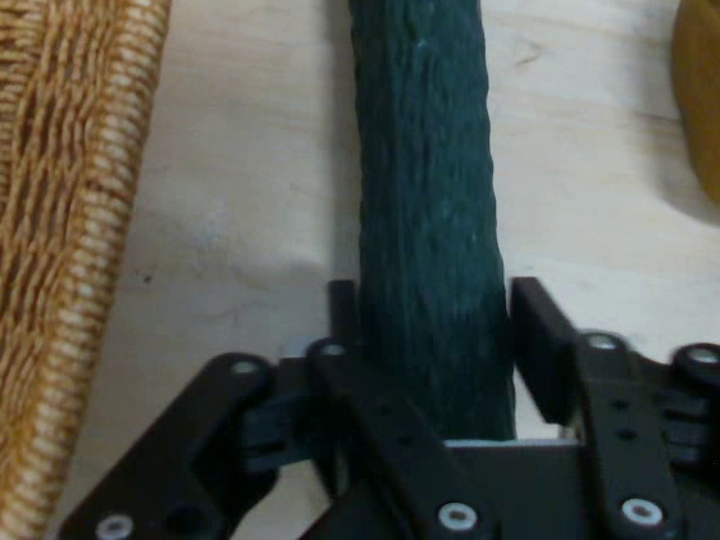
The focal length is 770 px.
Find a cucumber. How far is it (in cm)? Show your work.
Position in the image: (418, 117)
Edges: (361, 185), (493, 178)
Size in the image = √((493 − 361)² + (185 − 178)²) = 132 px
Actual size ≈ 3.3 cm
Distance from the camera = focal length × actual size ÷ size in the image = 770 × 3.3 ÷ 132 = 19.2 cm
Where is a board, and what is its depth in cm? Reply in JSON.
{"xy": [245, 181], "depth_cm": 22.6}
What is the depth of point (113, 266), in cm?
14.8
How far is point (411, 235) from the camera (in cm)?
18.6
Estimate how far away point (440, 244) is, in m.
0.184
